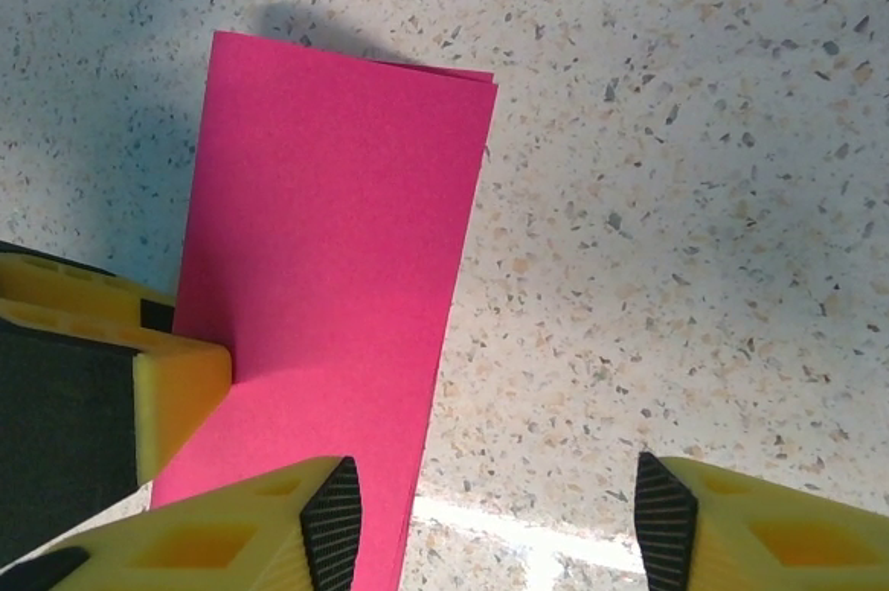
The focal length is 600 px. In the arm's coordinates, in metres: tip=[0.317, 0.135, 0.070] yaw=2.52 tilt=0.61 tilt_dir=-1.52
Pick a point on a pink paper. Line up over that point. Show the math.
Pink paper: at (337, 174)
Where the gripper would land: (597, 402)
Error right in the image ~ -0.073 m
Error up in the image ~ 0.062 m
Image right, in the arm's axes = (cos(yaw), sin(yaw)) = (cos(2.52), sin(2.52)) = (-0.813, 0.582)
Image up, in the arm's axes = (-sin(yaw), cos(yaw)) = (-0.582, -0.813)
Move = error right * image right + error up * image up = -0.073 * (-0.813, 0.582) + 0.062 * (-0.582, -0.813) = (0.023, -0.093) m
Target = tip + move = (0.317, 0.135) + (0.023, -0.093) = (0.340, 0.042) m
Distance to move = sqrt(0.023**2 + (-0.093)**2) = 0.096 m
Lined up already (within 0.02 m)? 0.096 >= 0.02, so no
